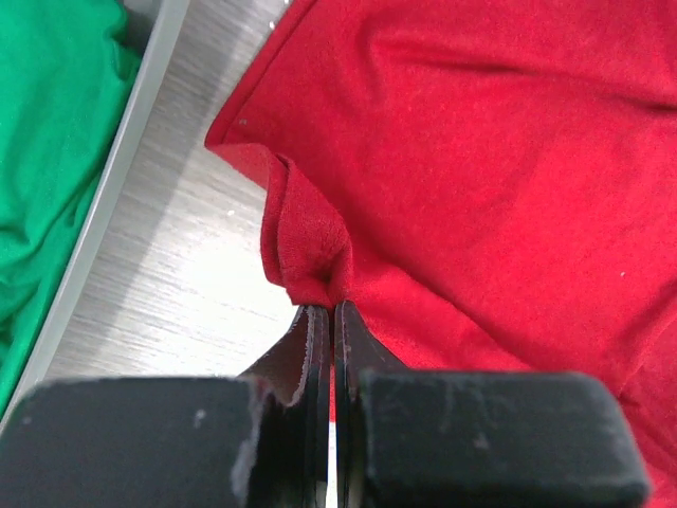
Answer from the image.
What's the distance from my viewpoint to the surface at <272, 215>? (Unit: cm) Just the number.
15.8
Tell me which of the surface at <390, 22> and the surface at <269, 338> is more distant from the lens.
surface at <269, 338>
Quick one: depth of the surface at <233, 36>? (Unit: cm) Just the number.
20.9
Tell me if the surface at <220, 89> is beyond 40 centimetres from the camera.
no
